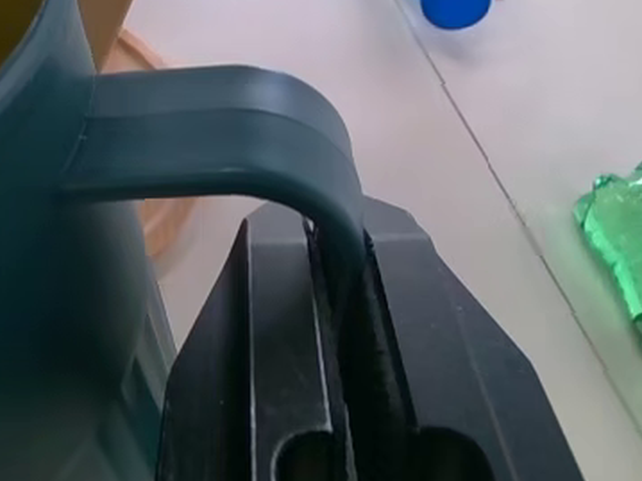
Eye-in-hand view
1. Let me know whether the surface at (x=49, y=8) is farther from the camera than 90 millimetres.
No.
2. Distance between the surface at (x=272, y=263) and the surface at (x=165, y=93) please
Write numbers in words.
Twenty-two millimetres.
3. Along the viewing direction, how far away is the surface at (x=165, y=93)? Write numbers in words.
Seventy-three millimetres.
